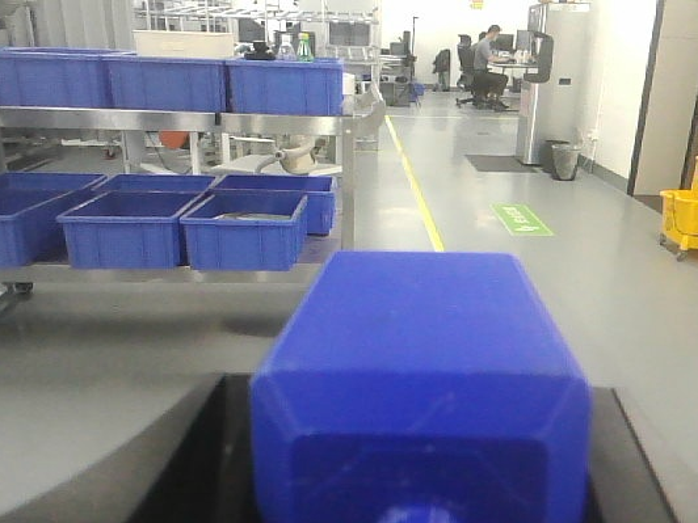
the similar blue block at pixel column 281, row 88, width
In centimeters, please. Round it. Approximately 15 centimeters
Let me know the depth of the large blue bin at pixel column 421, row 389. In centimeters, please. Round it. Approximately 8 centimeters
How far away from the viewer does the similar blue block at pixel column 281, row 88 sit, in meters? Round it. Approximately 1.89 meters
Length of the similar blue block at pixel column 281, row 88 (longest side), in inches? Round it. Approximately 13 inches
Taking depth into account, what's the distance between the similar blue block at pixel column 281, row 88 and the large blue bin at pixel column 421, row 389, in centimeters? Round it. Approximately 193 centimeters
